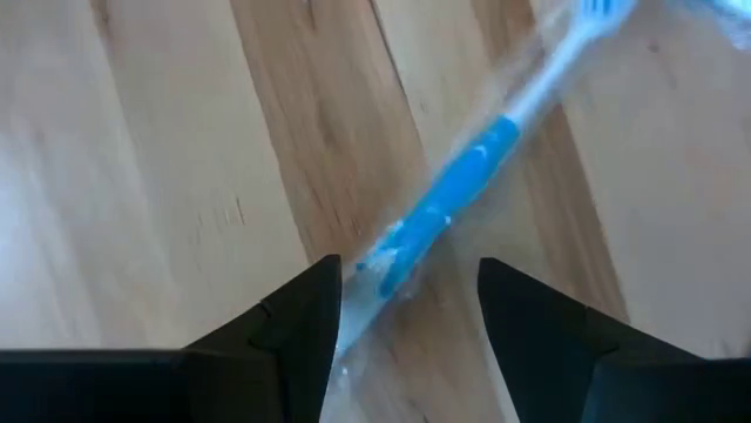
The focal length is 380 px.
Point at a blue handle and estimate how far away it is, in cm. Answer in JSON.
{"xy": [460, 183], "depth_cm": 11.2}
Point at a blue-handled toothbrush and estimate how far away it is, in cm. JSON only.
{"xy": [400, 248], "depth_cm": 11.4}
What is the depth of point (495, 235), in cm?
11.3
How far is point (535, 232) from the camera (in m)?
0.112
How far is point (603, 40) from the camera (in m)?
0.111
